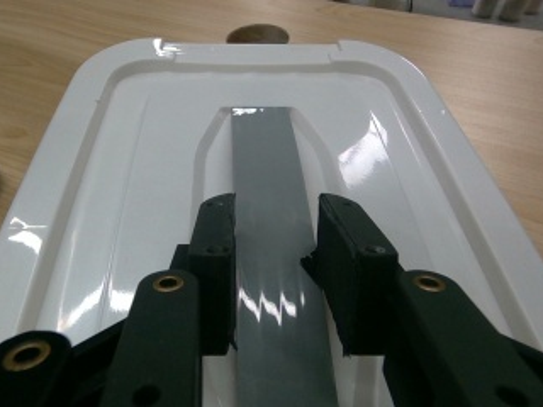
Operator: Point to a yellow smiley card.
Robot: no yellow smiley card in view
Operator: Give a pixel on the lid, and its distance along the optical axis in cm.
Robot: (143, 170), 17.8 cm
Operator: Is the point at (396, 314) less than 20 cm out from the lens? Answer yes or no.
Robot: yes
